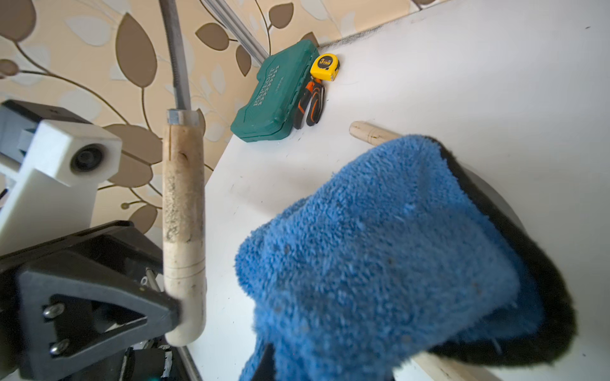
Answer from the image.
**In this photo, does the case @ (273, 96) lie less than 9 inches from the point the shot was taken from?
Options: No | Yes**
No

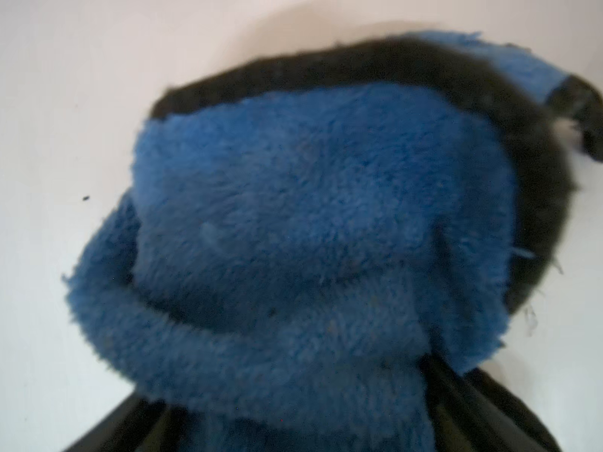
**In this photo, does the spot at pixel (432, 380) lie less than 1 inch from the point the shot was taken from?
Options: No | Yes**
No

